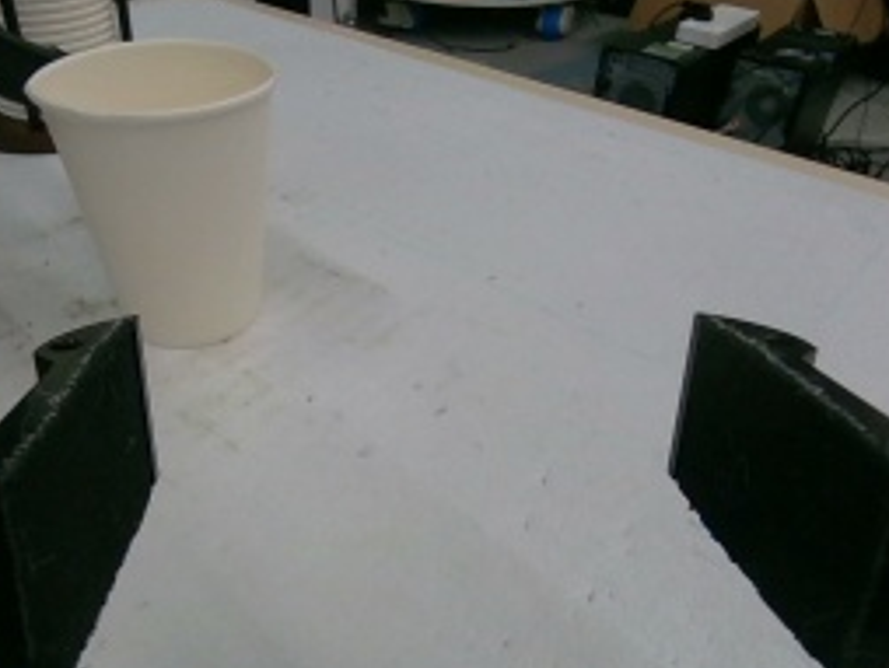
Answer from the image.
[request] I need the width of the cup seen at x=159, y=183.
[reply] Close to 7 cm.
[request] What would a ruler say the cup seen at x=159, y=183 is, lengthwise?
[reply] close to 10 cm
